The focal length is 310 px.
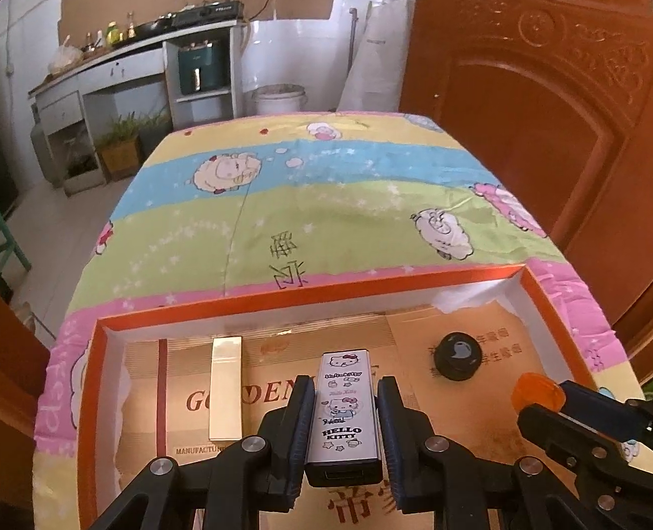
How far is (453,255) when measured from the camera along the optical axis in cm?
24.8

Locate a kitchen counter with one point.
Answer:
(116,54)

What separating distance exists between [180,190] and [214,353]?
0.780ft

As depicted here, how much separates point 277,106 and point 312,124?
1.19 meters

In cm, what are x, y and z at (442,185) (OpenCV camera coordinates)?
(13.3, -9.5, 33.3)

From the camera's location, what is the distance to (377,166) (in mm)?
354

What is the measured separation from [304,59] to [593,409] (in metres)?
2.07

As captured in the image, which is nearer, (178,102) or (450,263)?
(450,263)

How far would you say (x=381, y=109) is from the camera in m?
1.28

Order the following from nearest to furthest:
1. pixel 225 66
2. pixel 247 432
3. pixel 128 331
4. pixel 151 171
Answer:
1. pixel 247 432
2. pixel 128 331
3. pixel 151 171
4. pixel 225 66

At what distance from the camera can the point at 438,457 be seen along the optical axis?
65mm

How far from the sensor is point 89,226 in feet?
3.82

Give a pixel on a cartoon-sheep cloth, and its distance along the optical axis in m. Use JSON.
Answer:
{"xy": [333, 197], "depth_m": 0.300}

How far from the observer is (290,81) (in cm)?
169.5

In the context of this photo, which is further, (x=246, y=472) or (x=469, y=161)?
(x=469, y=161)

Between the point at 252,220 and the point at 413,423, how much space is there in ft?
0.75

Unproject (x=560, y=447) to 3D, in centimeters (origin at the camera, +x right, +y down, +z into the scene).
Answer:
(9.7, 7.3, 8.3)

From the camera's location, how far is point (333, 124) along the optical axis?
0.46m

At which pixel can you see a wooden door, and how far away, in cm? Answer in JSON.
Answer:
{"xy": [579, 112], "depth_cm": 36.9}

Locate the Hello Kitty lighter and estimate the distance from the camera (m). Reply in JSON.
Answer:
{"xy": [345, 413], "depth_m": 0.100}

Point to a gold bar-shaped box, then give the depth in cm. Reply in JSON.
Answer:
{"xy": [225, 388], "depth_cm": 14.3}

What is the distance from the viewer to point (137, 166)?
141.4cm

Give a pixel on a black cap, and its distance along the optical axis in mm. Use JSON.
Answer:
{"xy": [458, 356], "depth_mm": 164}
